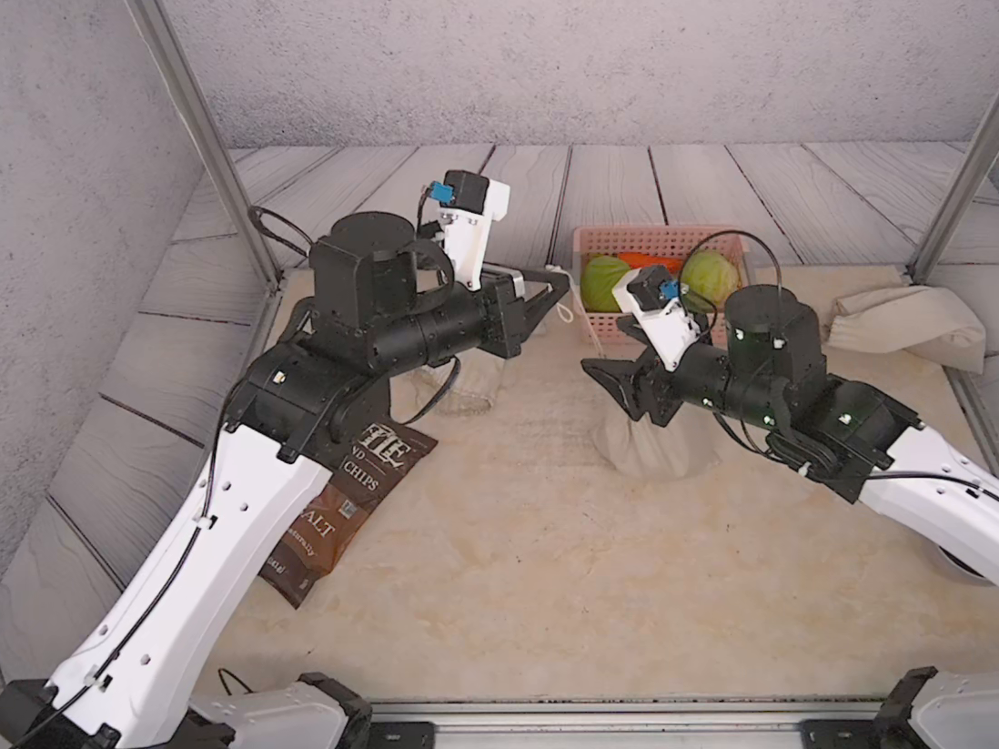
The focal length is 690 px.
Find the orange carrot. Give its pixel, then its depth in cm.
(635, 259), 123.2 cm
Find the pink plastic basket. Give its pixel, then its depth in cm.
(709, 261), 113.6 cm
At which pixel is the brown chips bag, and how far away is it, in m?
(384, 459), 0.955 m
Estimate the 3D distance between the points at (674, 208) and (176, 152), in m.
0.775
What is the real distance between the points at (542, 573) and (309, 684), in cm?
31.2
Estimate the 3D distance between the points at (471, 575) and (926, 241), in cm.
95.0
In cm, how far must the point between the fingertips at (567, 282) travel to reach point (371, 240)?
20.8
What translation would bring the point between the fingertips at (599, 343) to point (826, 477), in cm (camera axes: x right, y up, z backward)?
15.9, -9.4, 18.9
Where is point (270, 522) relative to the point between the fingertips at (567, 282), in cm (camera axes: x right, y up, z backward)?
-18.7, -16.0, 18.9
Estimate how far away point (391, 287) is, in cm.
46.7
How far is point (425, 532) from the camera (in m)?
0.922
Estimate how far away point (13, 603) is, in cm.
68.1
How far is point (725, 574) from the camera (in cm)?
88.3
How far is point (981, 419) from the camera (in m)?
1.088
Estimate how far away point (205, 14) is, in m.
0.923
